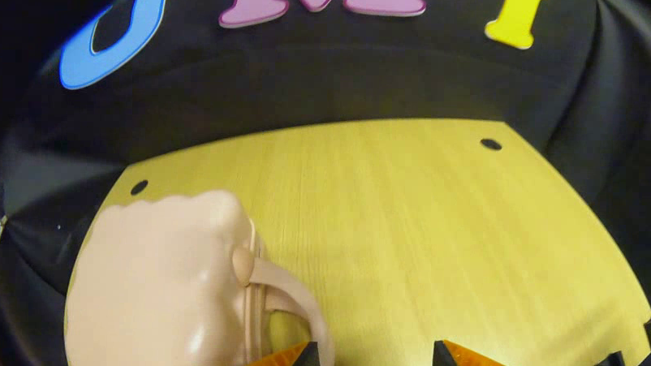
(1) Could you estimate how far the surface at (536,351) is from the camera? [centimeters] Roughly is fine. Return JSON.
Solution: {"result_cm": 17}
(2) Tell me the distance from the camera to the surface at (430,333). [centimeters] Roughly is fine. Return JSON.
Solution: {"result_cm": 22}
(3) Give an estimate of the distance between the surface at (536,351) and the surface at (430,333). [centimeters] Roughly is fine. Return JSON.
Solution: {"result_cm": 14}
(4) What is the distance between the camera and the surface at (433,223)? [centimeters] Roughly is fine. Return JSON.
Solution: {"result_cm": 34}
